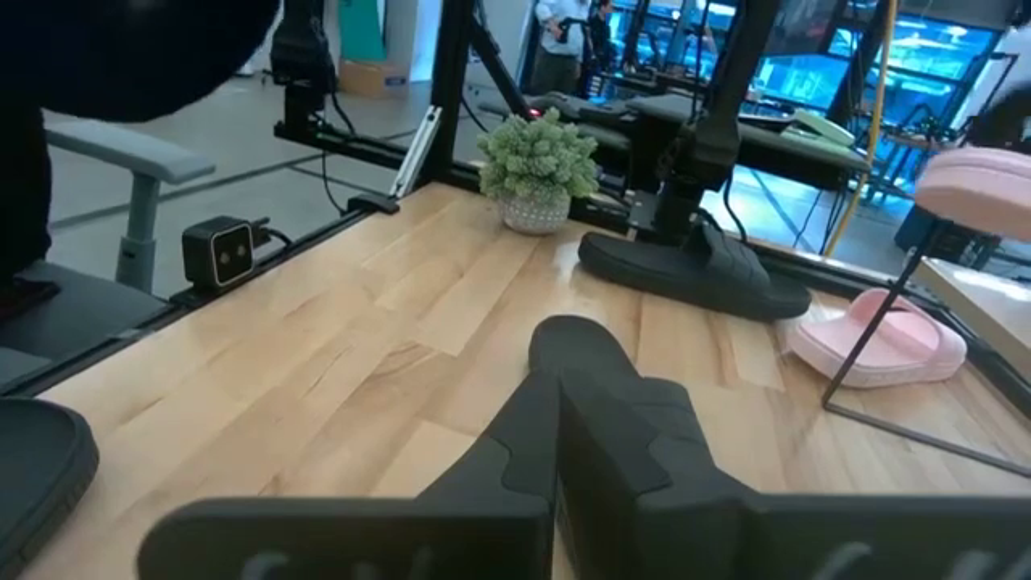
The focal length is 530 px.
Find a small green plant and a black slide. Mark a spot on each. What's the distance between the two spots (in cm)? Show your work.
Small green plant: at (538, 169), depth ~ 61.0 cm
Black slide: at (711, 274), depth ~ 57.9 cm
Offset in the image plane ~ 22.5 cm
Depth offset = 61.0 - 57.9 = 3.1 cm
Distance = sqrt(offset in the image plane**2 + depth offset**2) = sqrt(22.5**2 + 3.1**2) = 22.7 cm
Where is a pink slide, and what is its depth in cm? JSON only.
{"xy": [914, 353], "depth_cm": 53.1}
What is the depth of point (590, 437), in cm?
7.7
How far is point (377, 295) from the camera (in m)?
0.47
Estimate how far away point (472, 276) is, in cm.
54.3
